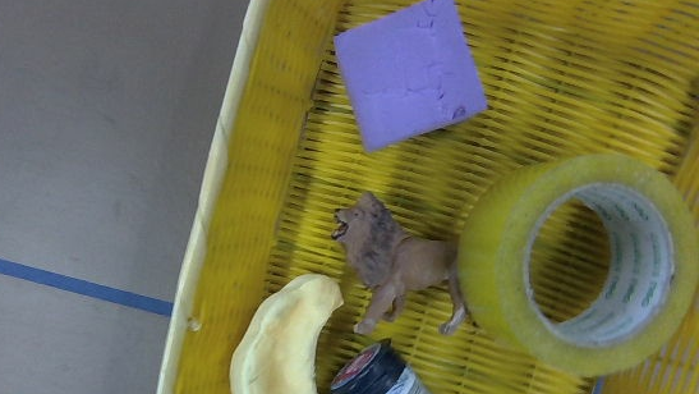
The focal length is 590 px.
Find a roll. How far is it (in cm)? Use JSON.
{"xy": [643, 301], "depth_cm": 31.0}
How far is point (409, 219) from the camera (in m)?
0.364
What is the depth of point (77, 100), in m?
0.387
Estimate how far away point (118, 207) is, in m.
0.393
